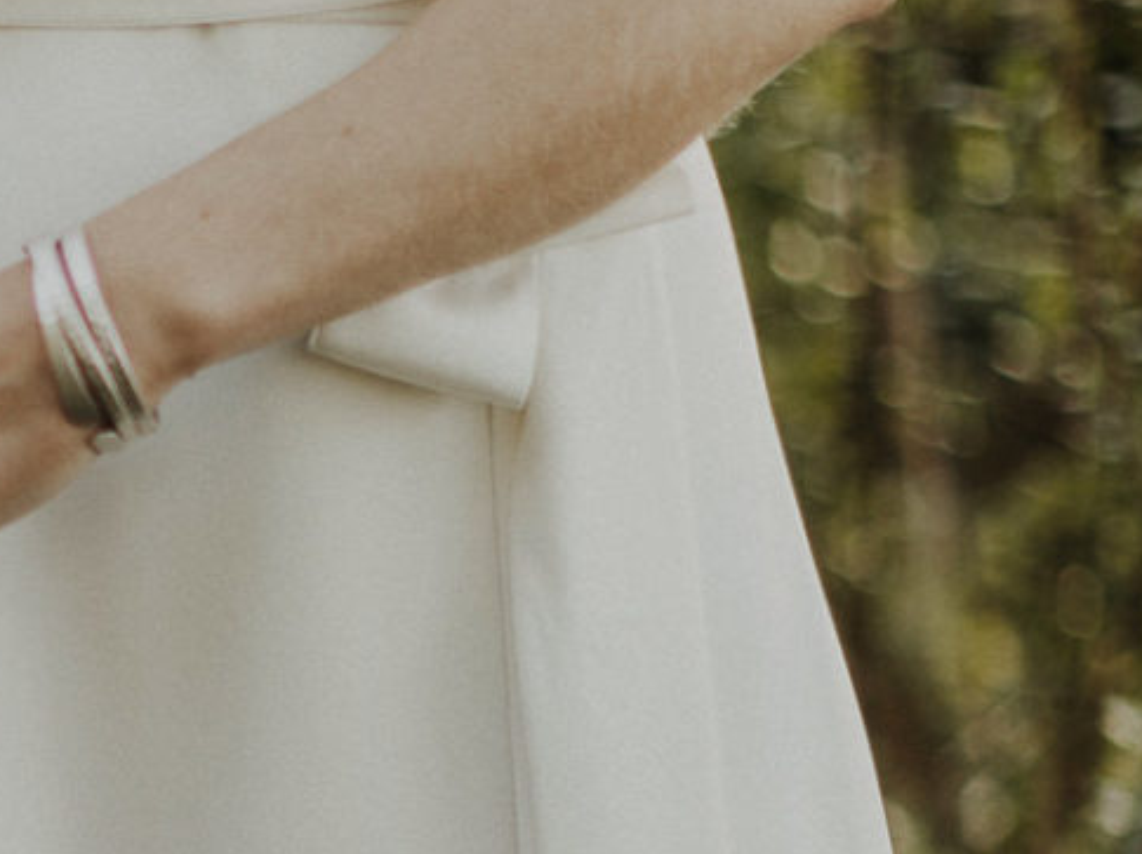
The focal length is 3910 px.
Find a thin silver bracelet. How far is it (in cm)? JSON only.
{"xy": [85, 344], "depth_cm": 106.4}
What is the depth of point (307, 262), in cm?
107.4
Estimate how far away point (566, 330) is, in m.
1.16
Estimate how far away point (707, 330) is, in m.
1.21
